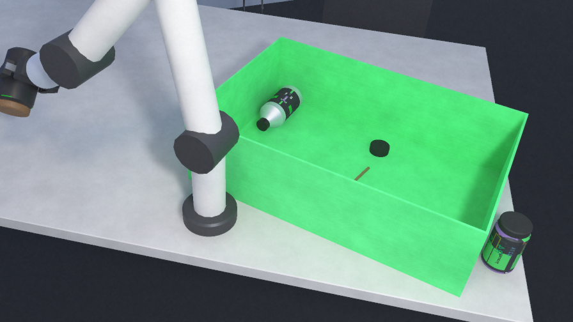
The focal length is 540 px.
- When you look at this photo, can you tell me which of the two, the jar located at 506,242 or the bottle located at 279,107, is positioned farther away from the camera that took it?
[A] the bottle
[B] the jar
- A
- What's the range from the camera to point 275,66?
[A] 2.94 m
[B] 1.37 m
- B
- What's the depth of point 323,78 in this frame?
[A] 2.46 m
[B] 1.35 m
- B
- How far away does point 163,85 sit from the point where this was shot?
[A] 0.33 m
[B] 0.69 m
[C] 1.45 m
- C
